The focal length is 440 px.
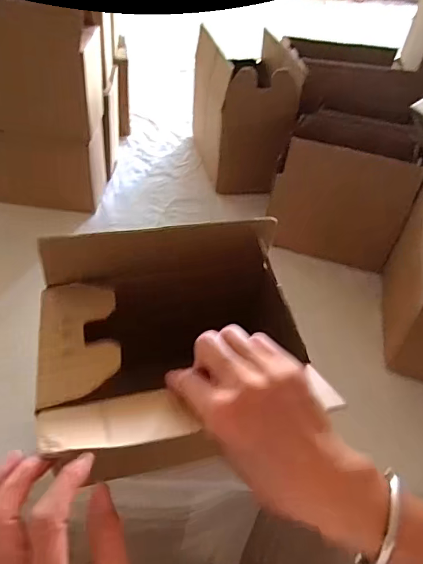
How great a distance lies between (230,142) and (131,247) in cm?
41.2

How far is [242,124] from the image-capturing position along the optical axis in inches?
29.28

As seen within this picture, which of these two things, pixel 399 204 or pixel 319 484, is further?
pixel 399 204

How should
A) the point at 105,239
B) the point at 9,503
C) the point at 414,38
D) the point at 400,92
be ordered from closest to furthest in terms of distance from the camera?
the point at 9,503
the point at 105,239
the point at 414,38
the point at 400,92

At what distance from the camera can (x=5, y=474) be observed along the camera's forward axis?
10.34 inches

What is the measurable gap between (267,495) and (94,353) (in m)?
0.169

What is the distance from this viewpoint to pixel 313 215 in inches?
28.99

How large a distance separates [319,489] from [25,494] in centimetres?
18.3

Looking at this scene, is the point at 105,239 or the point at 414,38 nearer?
the point at 105,239

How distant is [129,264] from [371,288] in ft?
1.457

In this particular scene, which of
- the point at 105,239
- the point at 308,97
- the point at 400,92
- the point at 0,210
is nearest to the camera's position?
the point at 105,239

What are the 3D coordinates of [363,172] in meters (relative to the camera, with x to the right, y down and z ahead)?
(0.228, -0.163, 0.665)

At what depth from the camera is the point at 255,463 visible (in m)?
0.295

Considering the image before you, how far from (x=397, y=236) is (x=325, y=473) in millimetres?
477

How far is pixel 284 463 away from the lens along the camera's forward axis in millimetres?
295

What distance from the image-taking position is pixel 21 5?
1.958ft

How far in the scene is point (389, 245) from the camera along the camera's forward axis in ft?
2.256

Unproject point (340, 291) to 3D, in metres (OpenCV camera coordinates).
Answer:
(0.213, 0.016, 0.731)

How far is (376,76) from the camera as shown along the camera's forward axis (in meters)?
0.962

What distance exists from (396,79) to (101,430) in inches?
37.15

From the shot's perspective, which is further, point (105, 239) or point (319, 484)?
point (105, 239)

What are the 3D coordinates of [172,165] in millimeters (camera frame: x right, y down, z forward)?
(-80, -236, 899)

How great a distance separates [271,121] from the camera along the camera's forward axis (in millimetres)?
745
